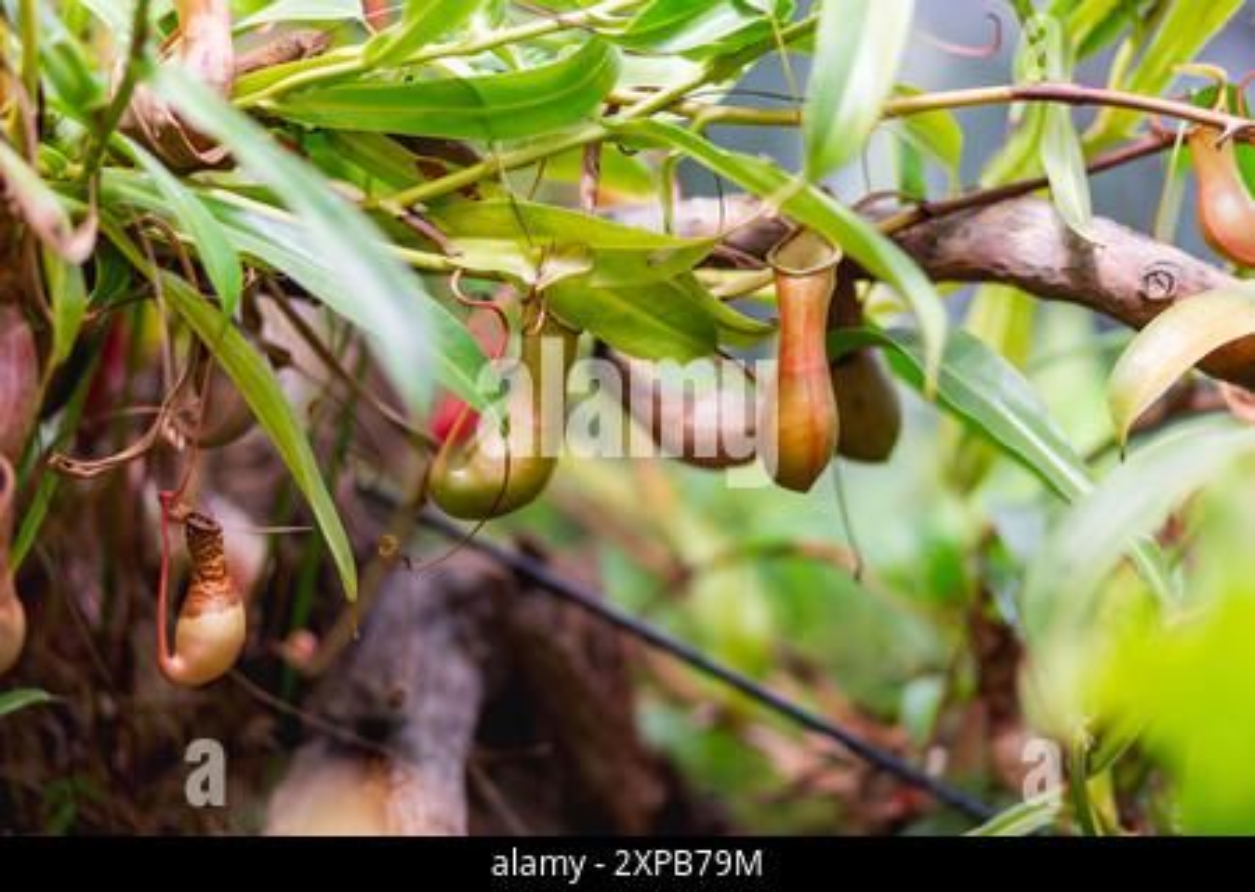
Work out how long the pitcher plant mouth located at (804, 255) is. I need it in cm. Reply in plain English.
=> I make the pitcher plant mouth located at (804, 255) about 3.0cm.
What's the real length of the green leaf located at (464, 101), longest dimension? I need it in cm. Reply in plain English.
=> Best guess, 14.5cm.
Say the depth of the black wire located at (706, 664). I need it in cm. Reply in plain English.
=> Roughly 123.5cm.
